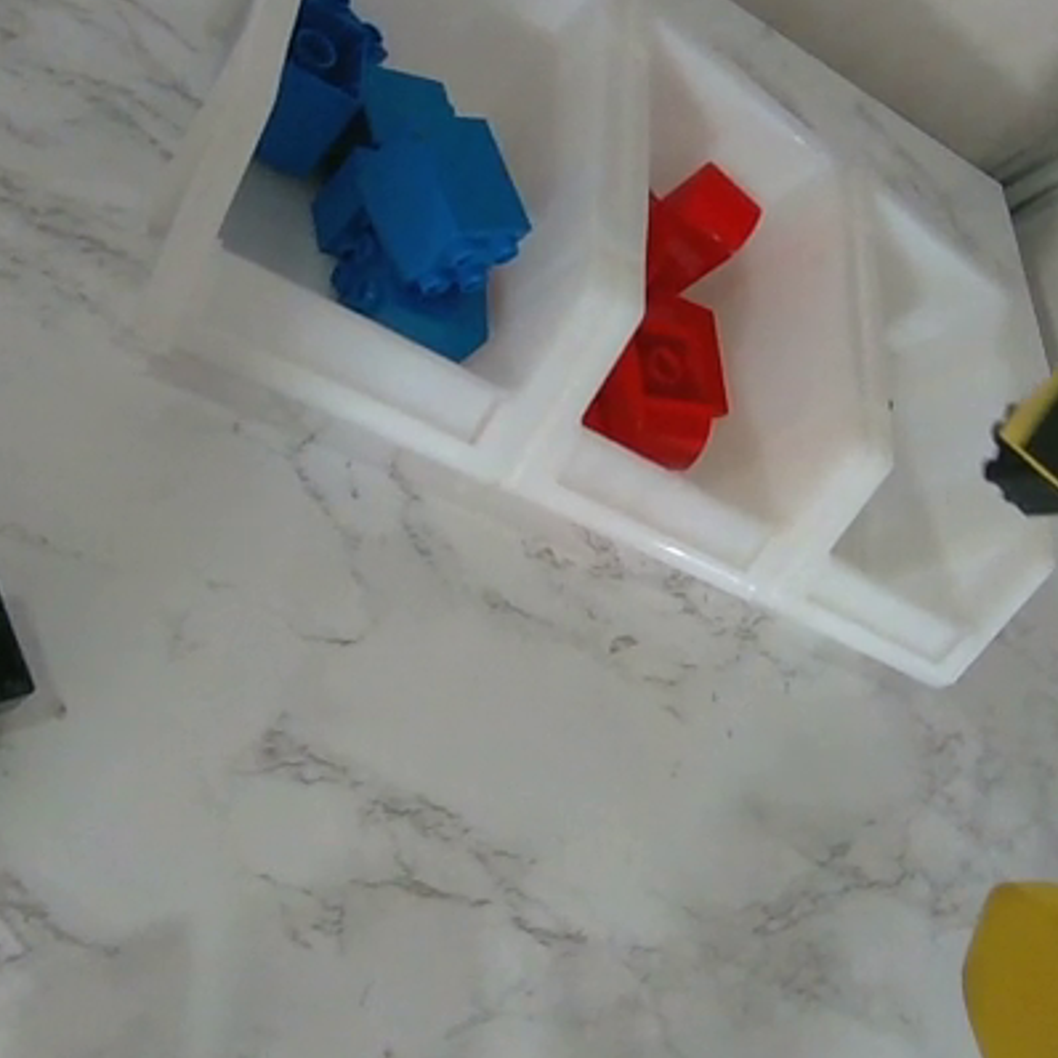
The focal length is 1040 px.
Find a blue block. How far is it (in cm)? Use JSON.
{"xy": [450, 320], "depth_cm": 32.6}
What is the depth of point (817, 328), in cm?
39.1
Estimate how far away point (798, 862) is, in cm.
40.0
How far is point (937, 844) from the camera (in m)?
0.454
